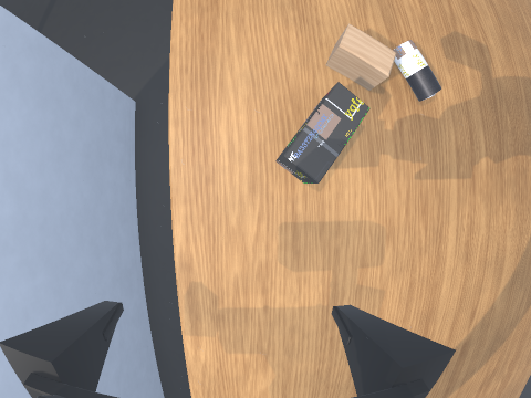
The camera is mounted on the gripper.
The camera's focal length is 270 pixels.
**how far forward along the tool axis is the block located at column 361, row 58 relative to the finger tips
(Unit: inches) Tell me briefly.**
About 3.6 in, forward only.

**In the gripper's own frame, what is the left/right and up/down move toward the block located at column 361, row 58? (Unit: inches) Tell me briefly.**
It needs 3.7 in to the right and 5.0 in up.

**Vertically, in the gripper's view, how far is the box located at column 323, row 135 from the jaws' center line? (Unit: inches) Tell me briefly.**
Move 2.7 in up.

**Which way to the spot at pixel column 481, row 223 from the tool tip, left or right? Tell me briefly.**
That's right.

